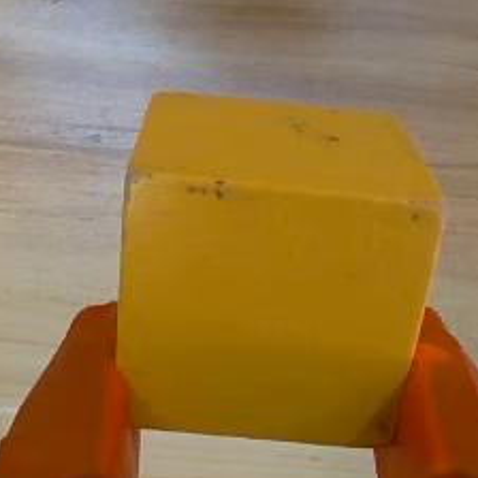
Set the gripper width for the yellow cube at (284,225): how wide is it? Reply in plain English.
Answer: The span of the yellow cube at (284,225) from edge to edge is 4.3 cm.
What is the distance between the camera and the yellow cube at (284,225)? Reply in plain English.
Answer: The depth of the yellow cube at (284,225) is 11.2 cm.
